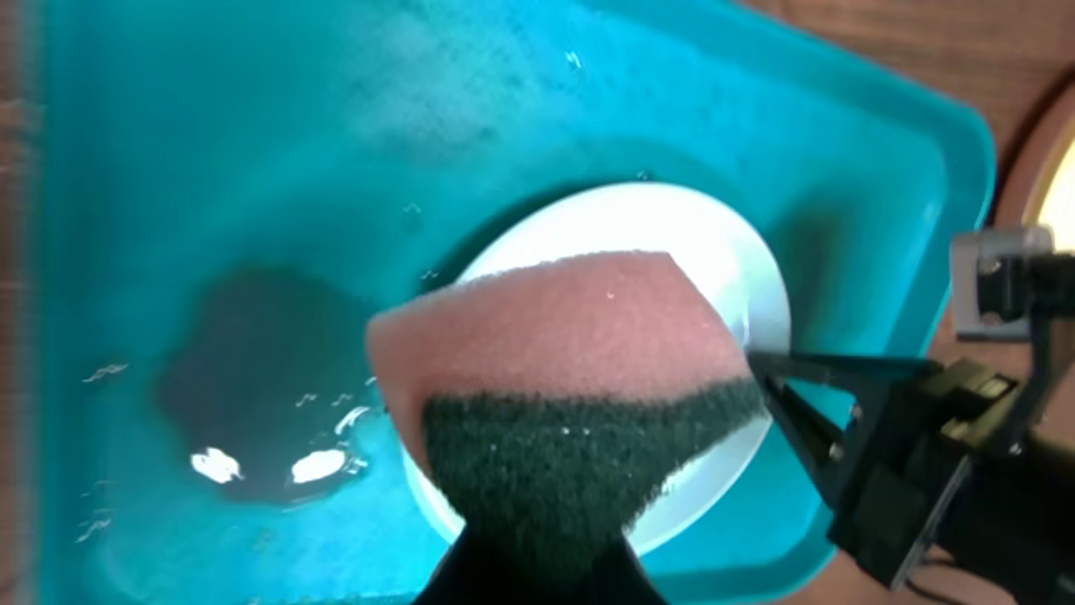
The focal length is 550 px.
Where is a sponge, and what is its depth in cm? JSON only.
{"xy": [561, 368], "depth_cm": 7.6}
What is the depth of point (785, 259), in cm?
27.9
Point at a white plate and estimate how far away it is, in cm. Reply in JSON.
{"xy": [632, 215], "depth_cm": 23.6}
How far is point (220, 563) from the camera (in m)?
0.23
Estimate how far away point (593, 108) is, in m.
0.22
